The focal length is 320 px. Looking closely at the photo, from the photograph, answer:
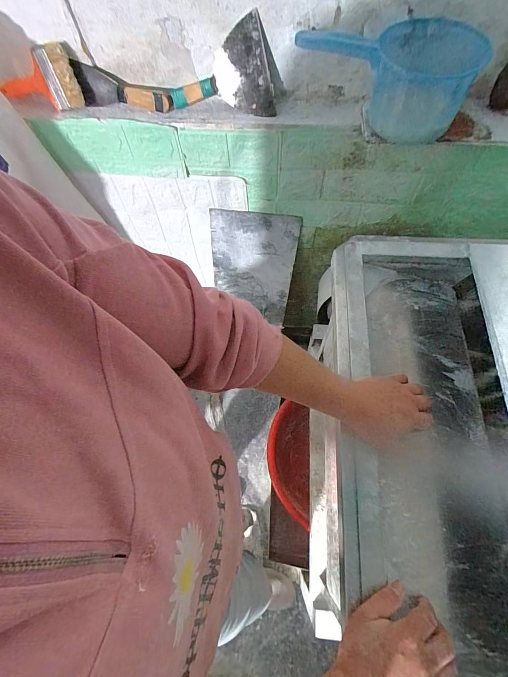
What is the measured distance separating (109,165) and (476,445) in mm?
884

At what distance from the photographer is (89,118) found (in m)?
0.633

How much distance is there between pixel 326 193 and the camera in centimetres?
74.0

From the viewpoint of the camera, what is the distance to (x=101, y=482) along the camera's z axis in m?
0.190

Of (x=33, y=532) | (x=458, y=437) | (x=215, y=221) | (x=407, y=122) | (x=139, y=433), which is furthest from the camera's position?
(x=215, y=221)

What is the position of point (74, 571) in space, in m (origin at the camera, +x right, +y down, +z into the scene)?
(-0.091, 0.118, 0.161)

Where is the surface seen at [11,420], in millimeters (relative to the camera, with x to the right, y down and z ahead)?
(-119, 40, 159)

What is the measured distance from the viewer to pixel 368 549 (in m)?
0.374

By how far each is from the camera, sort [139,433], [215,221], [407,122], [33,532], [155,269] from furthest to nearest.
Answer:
1. [215,221]
2. [407,122]
3. [155,269]
4. [139,433]
5. [33,532]

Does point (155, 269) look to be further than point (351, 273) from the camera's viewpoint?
No

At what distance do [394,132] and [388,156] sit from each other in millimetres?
92

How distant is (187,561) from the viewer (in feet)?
0.790

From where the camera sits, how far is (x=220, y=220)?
32.83 inches

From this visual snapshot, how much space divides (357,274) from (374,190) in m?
0.290

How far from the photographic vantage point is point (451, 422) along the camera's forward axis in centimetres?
49.7

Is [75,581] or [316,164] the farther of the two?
[316,164]

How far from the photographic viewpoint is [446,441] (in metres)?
0.479

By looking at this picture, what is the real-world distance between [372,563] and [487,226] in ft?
2.648

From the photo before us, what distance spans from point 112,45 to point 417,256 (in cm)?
64.7

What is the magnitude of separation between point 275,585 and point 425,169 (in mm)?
1276

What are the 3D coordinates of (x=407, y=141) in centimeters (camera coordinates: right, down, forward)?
(27.3, -34.7, 57.7)

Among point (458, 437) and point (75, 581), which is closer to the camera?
point (75, 581)

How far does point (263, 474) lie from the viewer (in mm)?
1254
